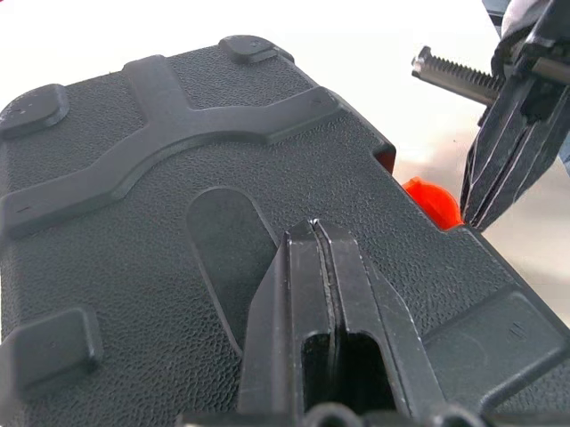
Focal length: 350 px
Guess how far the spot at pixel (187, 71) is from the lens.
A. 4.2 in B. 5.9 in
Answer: B
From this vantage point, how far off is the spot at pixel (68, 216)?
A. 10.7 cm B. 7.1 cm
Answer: A
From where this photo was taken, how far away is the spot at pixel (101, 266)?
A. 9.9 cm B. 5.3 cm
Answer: A
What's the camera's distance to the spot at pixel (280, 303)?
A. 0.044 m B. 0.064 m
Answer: B
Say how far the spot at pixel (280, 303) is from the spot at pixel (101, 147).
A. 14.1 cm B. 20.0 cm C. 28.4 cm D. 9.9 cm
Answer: D
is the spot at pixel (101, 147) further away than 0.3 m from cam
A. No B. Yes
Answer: A
